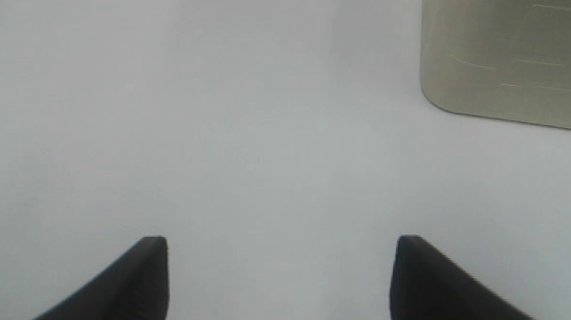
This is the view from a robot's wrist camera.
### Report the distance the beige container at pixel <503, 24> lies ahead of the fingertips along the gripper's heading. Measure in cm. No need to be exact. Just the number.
23

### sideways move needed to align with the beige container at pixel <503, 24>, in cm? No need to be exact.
15 right

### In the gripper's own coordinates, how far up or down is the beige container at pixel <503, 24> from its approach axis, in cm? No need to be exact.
3 up

